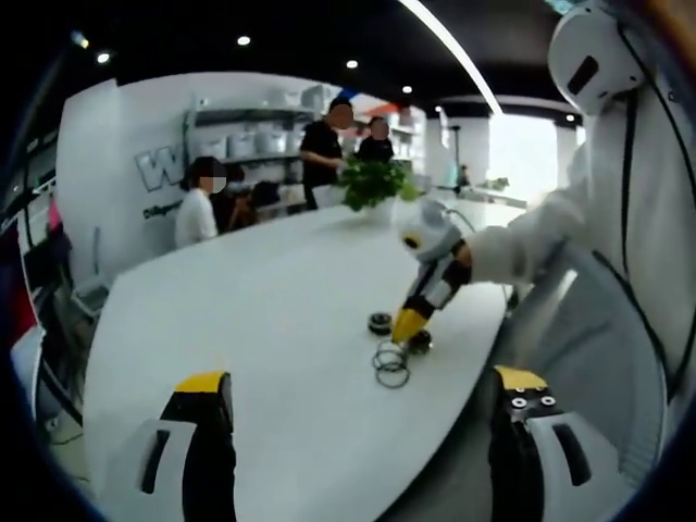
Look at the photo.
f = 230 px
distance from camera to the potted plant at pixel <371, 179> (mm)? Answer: 873
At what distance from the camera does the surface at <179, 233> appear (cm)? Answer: 110.6
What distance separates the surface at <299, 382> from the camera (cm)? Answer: 27.0
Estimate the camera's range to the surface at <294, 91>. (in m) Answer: 1.934
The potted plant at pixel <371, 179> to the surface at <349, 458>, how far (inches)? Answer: 34.8
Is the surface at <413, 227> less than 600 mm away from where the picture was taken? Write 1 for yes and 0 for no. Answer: 1
